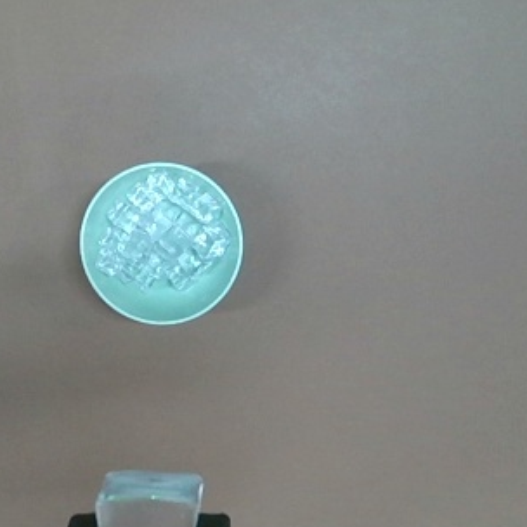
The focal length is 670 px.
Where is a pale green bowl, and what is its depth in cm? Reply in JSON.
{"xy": [163, 307], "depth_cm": 57.7}
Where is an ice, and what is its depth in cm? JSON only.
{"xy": [148, 510], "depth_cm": 15.4}
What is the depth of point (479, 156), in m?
0.575
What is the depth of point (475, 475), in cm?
64.2
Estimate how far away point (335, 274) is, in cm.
60.1
